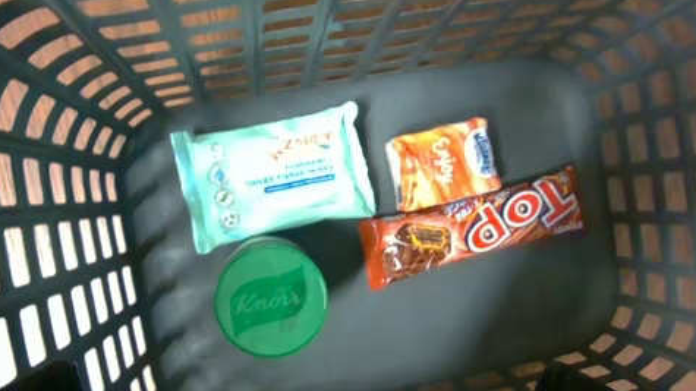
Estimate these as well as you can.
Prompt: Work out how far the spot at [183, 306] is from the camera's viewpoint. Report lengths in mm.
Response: 337 millimetres

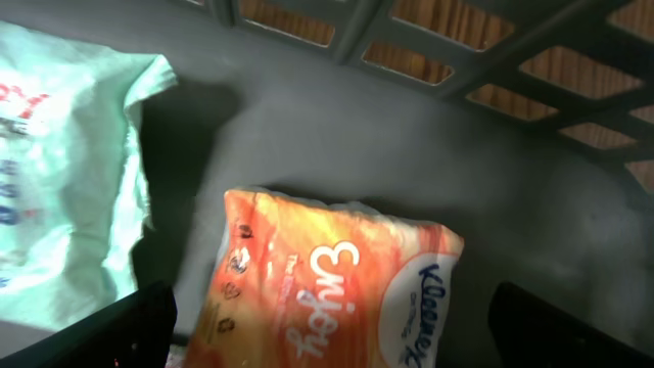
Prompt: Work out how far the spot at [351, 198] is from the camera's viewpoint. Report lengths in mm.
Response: 117 millimetres

